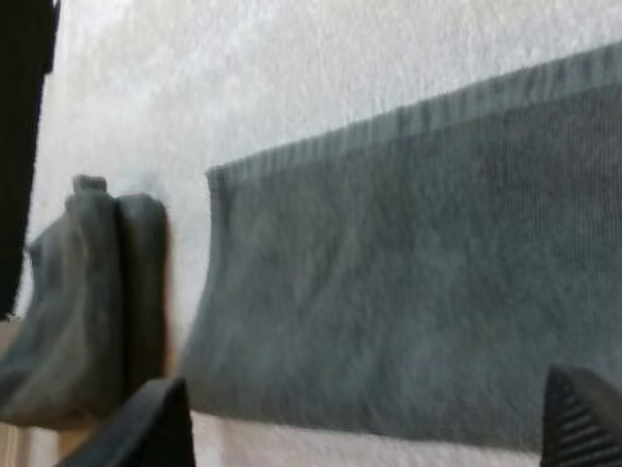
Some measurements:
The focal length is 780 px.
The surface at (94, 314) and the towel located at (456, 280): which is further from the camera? The surface at (94, 314), by depth.
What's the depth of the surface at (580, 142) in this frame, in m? That's 0.274 m.
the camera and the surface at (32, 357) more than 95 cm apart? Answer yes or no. No
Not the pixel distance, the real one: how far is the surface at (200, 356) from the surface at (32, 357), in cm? The distance is about 12.6 cm.
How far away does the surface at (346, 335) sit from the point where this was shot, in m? The depth is 0.351 m.
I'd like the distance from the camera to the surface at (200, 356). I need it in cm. I'd estimate 44.1 cm.
